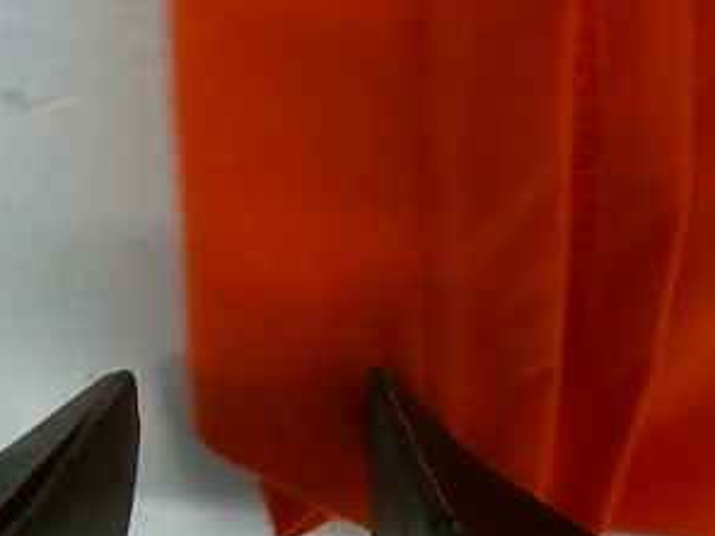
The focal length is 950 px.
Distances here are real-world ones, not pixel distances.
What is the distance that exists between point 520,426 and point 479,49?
0.058 m

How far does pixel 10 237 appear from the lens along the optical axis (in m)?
0.147

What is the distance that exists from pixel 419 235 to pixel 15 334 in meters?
0.068

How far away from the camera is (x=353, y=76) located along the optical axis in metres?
0.136

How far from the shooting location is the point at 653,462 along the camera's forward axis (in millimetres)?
154

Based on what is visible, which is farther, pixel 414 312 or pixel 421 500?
pixel 414 312

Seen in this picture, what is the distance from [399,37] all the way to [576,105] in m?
0.026

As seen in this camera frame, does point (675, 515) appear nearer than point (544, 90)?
No

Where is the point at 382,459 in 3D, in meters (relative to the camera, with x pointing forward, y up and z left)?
(0.128, -0.026, -0.003)

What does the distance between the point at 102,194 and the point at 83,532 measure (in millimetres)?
56

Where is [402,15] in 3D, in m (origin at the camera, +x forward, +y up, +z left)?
(0.133, 0.035, -0.006)

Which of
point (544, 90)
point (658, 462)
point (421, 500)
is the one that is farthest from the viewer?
point (658, 462)

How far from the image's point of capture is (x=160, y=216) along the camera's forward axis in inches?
5.76

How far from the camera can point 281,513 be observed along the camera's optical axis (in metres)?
0.163

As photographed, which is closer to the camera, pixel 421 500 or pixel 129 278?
pixel 421 500

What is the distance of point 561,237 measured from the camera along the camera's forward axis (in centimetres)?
14.0

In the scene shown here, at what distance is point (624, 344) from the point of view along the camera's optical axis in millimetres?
145

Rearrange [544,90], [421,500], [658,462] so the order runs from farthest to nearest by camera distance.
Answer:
[658,462] > [544,90] > [421,500]

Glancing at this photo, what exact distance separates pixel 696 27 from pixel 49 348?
11.0 cm

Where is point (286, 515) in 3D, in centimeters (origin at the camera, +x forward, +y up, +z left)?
(16.3, -4.3, 1.2)

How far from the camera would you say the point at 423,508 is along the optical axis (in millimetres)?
93

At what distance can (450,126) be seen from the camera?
0.137 metres

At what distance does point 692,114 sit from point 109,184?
8.5 cm
